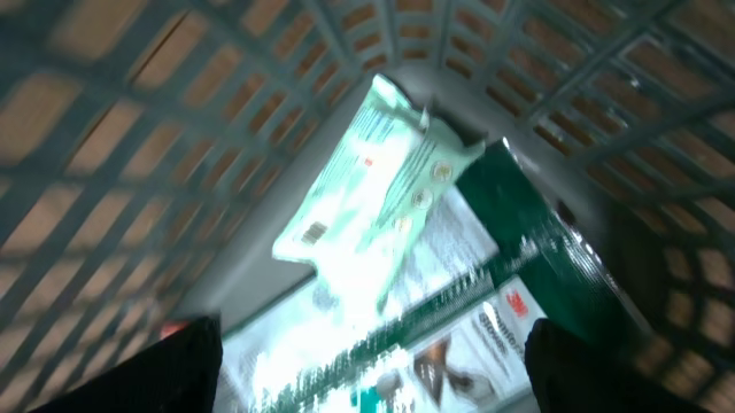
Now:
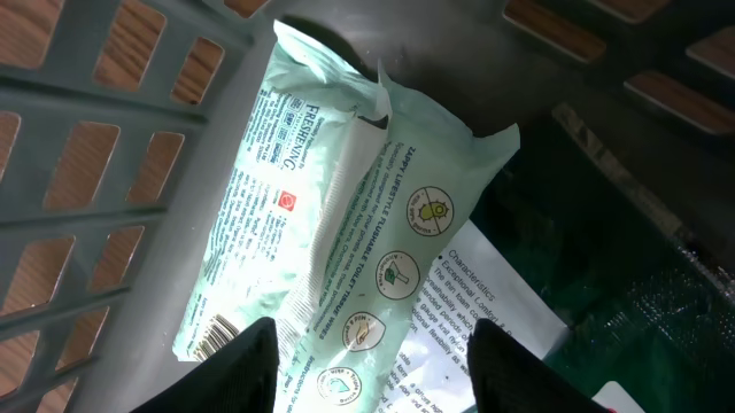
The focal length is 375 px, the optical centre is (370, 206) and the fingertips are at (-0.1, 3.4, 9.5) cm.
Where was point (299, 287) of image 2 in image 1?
[370, 203]
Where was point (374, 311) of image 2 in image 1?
[409, 214]
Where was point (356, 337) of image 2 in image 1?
[398, 226]
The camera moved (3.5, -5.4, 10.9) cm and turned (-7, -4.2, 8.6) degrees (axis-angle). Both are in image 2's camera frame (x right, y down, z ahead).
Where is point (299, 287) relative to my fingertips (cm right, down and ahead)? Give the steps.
Same point in image 1: (370, 203)
Lens distortion: small
Corrected for the turn = (370, 203) rotated by (7, 4.2, -8.6) degrees = (394, 155)
Disparity in y = 155 - 287 = -132 px
Pixels from centre = 155 - 206 = -51 px
Depth = (focal length × move down - pixels from centre × move ahead) / disparity = (375 × (-5.4) - (-51) × 10.9) / (-132) = (-2025 - (-555.9)) / (-132) = -1469.1 / (-132) = 11.1 cm
Right of the camera = (x - centre x) × depth / focal length = (299 - 370) × 11.1 / 375 = -2.1 cm
Down from the camera = (y - centre y) × depth / focal length = (287 - 206) × 11.1 / 375 = 2.4 cm
From the fingertips = (right, down, depth) - fingertips = (-2.1, 2.4, 11.1) - (-0.1, 3.4, 9.5) = (-2.0, -1.0, 1.6) cm
Between the fingers? no
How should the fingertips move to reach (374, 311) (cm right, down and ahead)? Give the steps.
Same point in image 1: (409, 214)
Lens distortion: small
Corrected for the turn = (409, 214) rotated by (7, 4.2, -8.6) degrees = (435, 160)
Disparity in y = 160 - 311 = -151 px
Pixels from centre = 160 - 206 = -46 px
Depth = (focal length × move down - pixels from centre × move ahead) / disparity = (375 × (-5.4) - (-46) × 10.9) / (-151) = (-2025 - (-501.4)) / (-151) = -1523.6 / (-151) = 10.1 cm
Right of the camera = (x - centre x) × depth / focal length = (374 - 370) × 10.1 / 375 = 0.1 cm
Down from the camera = (y - centre y) × depth / focal length = (311 - 206) × 10.1 / 375 = 2.8 cm
From the fingertips = (right, down, depth) - fingertips = (0.1, 2.8, 10.1) - (-0.1, 3.4, 9.5) = (0.2, -0.6, 0.6) cm
Between the fingers? maybe
